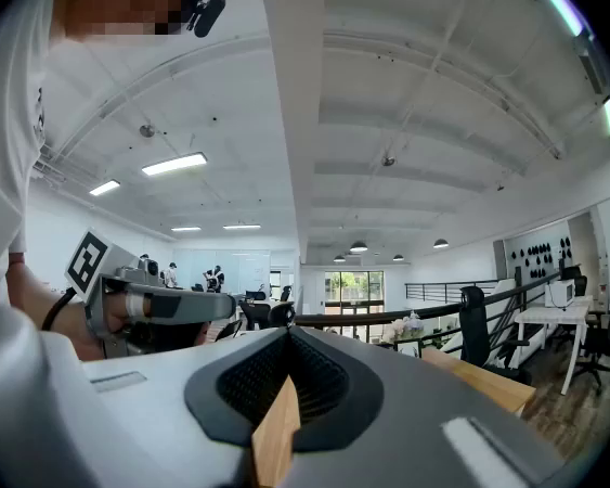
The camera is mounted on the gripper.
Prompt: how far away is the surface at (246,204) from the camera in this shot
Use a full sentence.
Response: The surface at (246,204) is at a depth of 15.5 feet.

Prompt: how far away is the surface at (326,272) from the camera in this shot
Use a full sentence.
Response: The surface at (326,272) is at a depth of 20.3 feet.

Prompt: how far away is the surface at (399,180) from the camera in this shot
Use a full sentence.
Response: The surface at (399,180) is at a depth of 11.9 feet.

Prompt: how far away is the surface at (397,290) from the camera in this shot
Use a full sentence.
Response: The surface at (397,290) is at a depth of 20.4 feet.

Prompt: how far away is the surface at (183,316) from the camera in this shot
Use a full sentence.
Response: The surface at (183,316) is at a depth of 0.4 feet.

